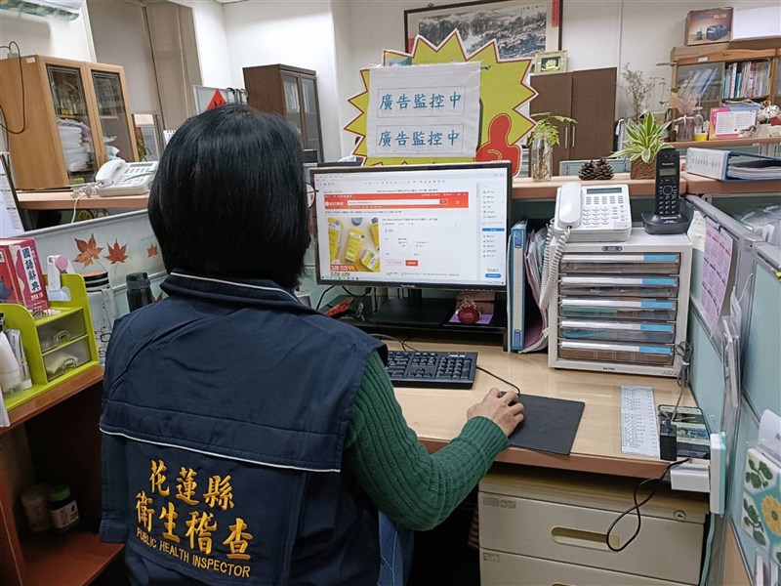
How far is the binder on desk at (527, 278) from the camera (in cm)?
143.2
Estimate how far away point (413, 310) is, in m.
1.668
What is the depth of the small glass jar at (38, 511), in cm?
148.0
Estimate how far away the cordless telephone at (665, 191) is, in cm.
131.3
